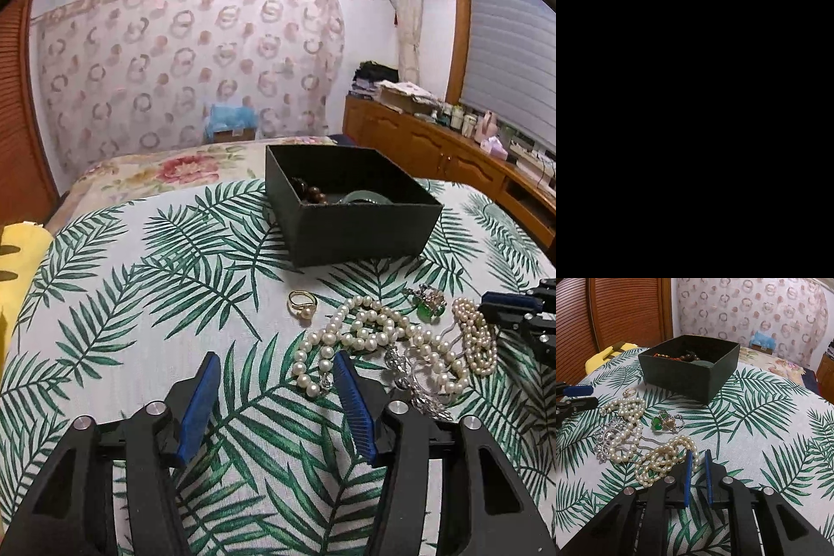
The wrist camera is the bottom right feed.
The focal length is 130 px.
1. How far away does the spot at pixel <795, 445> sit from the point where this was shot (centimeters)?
12.8 centimeters.
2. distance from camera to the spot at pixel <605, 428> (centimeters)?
15.6 centimeters.
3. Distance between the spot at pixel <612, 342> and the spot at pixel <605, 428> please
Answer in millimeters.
911 millimeters.
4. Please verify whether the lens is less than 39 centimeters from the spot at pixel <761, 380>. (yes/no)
Yes.
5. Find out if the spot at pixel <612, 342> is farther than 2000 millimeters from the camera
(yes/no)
No.
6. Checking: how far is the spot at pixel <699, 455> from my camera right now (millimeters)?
130 millimeters.
